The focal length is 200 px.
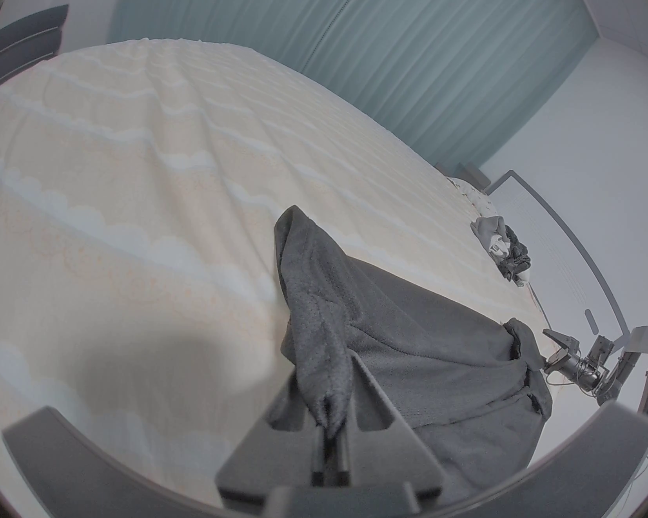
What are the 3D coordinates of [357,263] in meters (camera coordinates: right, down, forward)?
(0.024, 0.004, 0.144)

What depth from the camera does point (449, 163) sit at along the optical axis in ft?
4.959

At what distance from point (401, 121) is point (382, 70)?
0.403 metres

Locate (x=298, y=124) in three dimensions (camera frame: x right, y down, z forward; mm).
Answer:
(-41, -211, 278)

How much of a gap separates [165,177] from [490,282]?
58.6cm

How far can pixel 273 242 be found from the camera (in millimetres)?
124

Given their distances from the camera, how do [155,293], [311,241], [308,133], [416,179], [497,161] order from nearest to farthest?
[155,293] → [311,241] → [308,133] → [416,179] → [497,161]

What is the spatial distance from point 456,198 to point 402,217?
33.74 inches

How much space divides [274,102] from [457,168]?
1899 mm

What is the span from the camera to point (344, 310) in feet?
0.364

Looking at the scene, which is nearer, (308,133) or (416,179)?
(308,133)

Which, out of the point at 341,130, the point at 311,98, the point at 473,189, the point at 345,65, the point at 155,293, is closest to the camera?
the point at 155,293

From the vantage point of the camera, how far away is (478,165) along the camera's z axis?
1497 millimetres

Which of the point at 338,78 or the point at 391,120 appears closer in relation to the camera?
the point at 338,78

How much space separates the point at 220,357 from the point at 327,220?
133mm

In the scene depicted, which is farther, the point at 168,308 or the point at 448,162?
the point at 448,162

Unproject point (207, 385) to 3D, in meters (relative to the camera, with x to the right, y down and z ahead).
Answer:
(-0.045, 0.049, 0.065)

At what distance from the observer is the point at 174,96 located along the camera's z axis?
14.8cm

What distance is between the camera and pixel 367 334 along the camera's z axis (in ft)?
0.384

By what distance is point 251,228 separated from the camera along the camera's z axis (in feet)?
0.401

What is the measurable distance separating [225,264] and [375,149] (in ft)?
1.617

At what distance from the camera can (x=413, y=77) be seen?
996mm

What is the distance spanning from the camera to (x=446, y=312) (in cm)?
18.1
